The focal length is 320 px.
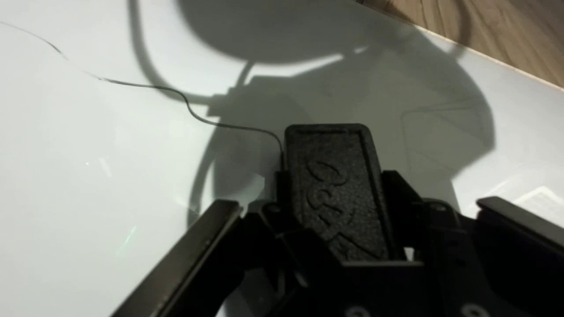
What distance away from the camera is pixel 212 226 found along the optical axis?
0.109 m

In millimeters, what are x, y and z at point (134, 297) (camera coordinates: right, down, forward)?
(-36, 35, 80)

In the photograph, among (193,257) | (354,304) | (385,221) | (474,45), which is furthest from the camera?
(474,45)

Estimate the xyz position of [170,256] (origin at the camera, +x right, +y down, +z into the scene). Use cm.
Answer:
(-3.2, 2.9, 9.5)

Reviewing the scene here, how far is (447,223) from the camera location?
0.113 m

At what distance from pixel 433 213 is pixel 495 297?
4.9cm

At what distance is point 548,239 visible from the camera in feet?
0.346

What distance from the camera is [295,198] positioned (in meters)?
0.152

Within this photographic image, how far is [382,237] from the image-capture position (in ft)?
0.466

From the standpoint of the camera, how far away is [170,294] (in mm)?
81

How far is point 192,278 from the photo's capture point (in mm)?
86

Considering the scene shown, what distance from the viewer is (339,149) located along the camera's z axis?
0.581 feet

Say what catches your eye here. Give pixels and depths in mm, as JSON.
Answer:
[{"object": "dark block", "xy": [330, 151], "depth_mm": 175}]

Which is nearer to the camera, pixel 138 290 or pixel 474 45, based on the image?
pixel 138 290

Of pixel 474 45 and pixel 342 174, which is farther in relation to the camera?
pixel 474 45

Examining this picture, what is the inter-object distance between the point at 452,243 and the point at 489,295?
0.075 ft
